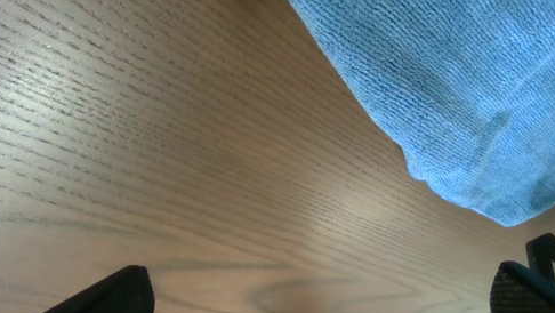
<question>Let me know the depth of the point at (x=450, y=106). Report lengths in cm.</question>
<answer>I'd estimate 18.2 cm.</answer>
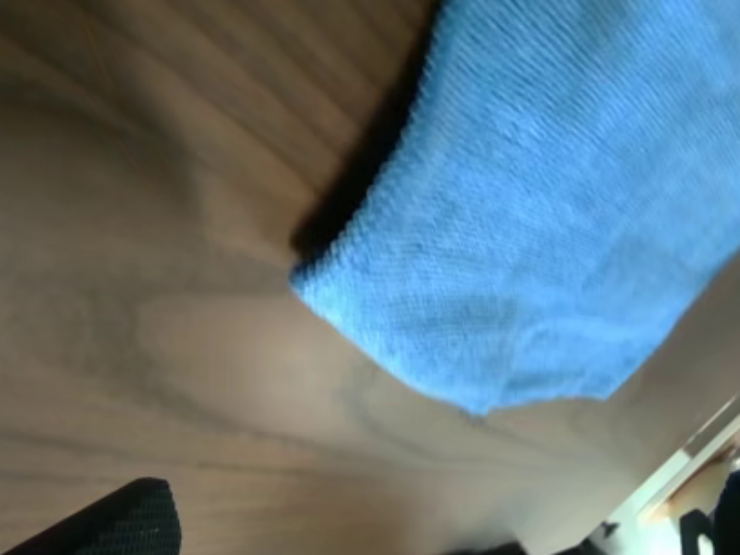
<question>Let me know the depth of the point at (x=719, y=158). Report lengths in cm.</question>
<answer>I'd estimate 24.0 cm.</answer>
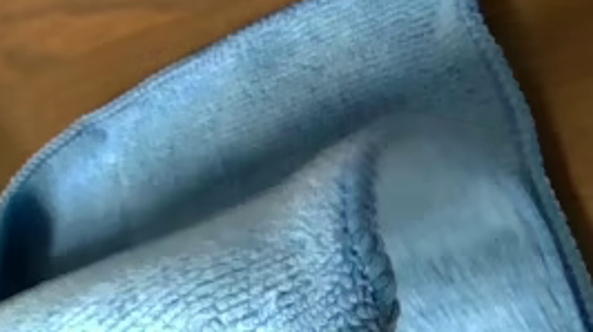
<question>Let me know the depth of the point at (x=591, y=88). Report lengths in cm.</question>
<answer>I'd estimate 15.7 cm.</answer>
